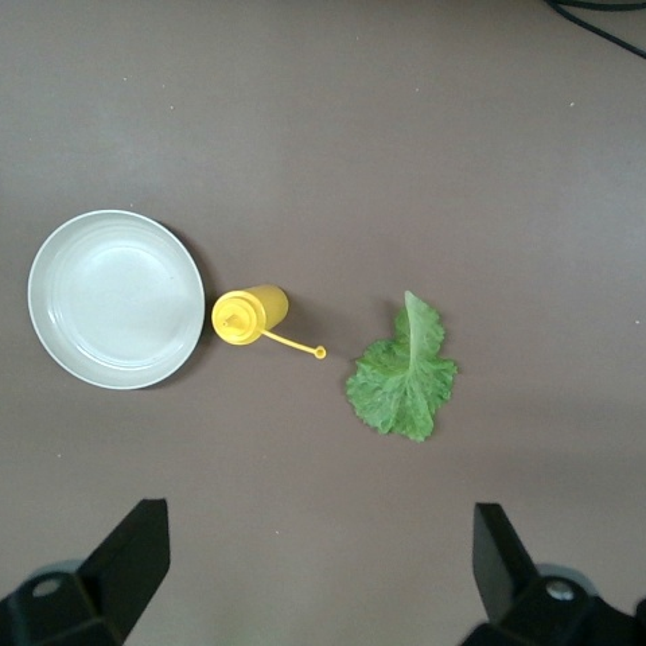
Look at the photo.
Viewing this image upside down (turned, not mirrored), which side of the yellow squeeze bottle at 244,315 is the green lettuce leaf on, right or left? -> Left.
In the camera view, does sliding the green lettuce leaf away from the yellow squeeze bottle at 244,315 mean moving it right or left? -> Right.
